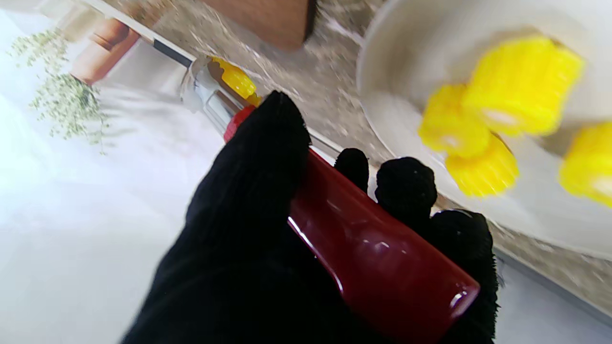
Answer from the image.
Operator: What's the camera's distance to the point at <569, 240>?
Robot: 20.9 centimetres.
Operator: please estimate depth for the point at <575, 198>
Robot: 19.6 centimetres.
Operator: How far off is the point at <482, 96> from whoever took this picture?
Robot: 13.4 centimetres.
Operator: Tell me by how much the point at <109, 210> is farther from the camera than the point at <349, 38>.
Robot: 28.7 centimetres.
Operator: Which is closer to where the photo was taken from, the point at <585, 300> or the point at <565, 110>?
Robot: The point at <565, 110>.
